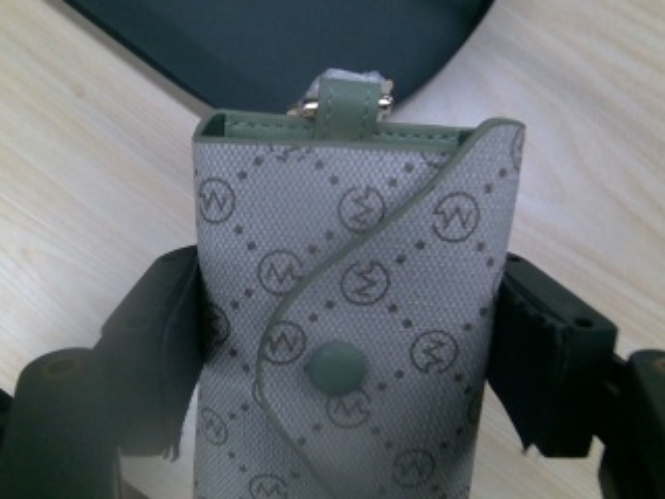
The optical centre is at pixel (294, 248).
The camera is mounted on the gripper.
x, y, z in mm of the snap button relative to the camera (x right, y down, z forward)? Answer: (7, 21, 80)
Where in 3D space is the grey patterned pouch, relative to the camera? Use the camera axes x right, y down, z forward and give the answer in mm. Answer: (10, -7, 76)
